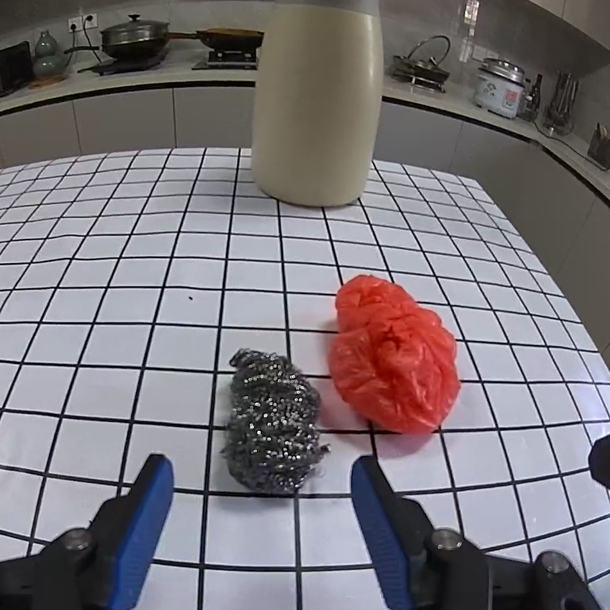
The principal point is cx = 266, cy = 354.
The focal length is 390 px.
**Question:** Report x, y, z in inches for the steel scrubber, relative to the camera, with axes x right, y down, z forward.
**Answer:** (0.3, 1.1, 7.0)

**Question:** so where's the tall cream jug relative to the camera? x, y, z please, in inches, axes x right, y down, z forward.
**Answer:** (2.1, -9.5, 11.0)

